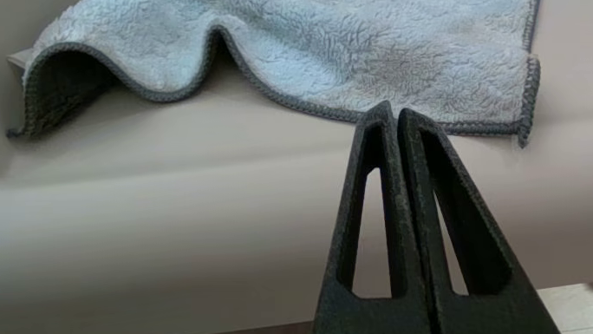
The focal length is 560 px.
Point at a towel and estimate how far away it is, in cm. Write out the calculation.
Pixel: (344, 38)
Opposite edges: (64, 13), (534, 21)
Size in the image = √((534 - 64)² + (21 - 13)²) = 470 px
True size ≈ 21.4 cm
Depth = focal length × true size / size in the image = 560 × 21.4 / 470 = 25.5 cm
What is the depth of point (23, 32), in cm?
25.0
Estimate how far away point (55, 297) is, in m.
0.207
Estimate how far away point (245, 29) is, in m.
0.256
